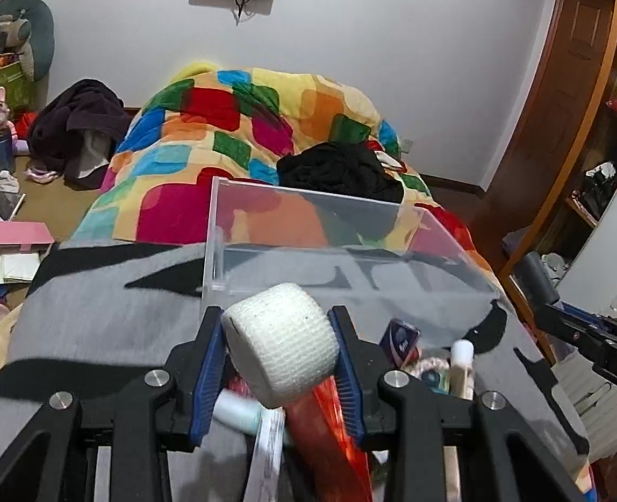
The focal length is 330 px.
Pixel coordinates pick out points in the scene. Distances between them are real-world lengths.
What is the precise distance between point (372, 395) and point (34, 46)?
1.890 meters

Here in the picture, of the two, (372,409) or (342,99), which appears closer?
(372,409)

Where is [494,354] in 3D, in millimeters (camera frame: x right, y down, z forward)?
(208, 116, 313)

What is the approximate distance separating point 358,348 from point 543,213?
5.254 feet

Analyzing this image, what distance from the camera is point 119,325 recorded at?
22.1cm

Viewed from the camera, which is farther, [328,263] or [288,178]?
[288,178]

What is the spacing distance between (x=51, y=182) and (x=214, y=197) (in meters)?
0.799

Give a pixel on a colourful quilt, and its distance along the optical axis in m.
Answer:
(235,139), 0.760 m

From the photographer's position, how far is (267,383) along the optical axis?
92mm

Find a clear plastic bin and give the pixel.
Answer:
(332, 241)

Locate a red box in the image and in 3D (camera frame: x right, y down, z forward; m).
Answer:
[340,445], at (0.017, 0.094, 0.140)

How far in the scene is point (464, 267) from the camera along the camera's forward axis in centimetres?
31.8

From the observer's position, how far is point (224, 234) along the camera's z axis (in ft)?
1.160

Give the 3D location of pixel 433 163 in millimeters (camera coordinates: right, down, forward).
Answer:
(930, -626, 2242)

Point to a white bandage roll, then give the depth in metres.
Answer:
(281,351), 0.091 metres

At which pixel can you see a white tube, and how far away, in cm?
(265,467), 15.8 cm

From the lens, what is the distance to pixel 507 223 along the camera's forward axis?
7.048 feet

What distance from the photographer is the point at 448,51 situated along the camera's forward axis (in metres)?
1.657

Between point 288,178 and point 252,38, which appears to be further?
point 252,38

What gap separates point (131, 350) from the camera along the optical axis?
0.696 feet

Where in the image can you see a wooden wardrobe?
(601, 101)

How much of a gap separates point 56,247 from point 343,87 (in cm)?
92.8

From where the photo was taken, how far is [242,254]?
0.350 meters
